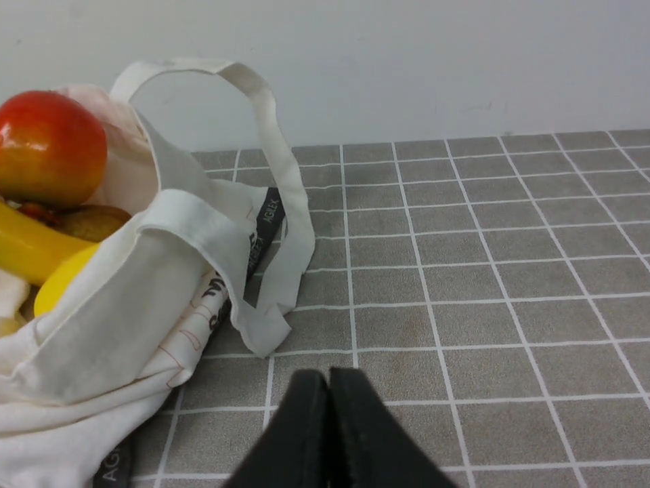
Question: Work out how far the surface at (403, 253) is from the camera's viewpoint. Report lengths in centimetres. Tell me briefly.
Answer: Depth: 38.7 centimeters.

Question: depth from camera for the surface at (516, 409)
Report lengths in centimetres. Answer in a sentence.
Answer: The depth is 10.3 centimeters.

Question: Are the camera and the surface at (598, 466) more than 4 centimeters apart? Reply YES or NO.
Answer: YES

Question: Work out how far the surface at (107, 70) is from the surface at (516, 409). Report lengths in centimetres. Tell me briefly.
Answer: About 45.9 centimeters.

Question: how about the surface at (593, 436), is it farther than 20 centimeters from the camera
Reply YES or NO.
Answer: NO

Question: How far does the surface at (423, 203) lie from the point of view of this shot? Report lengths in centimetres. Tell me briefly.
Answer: About 43.5 centimeters.

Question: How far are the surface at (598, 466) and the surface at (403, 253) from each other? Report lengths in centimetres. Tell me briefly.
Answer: About 30.4 centimeters.

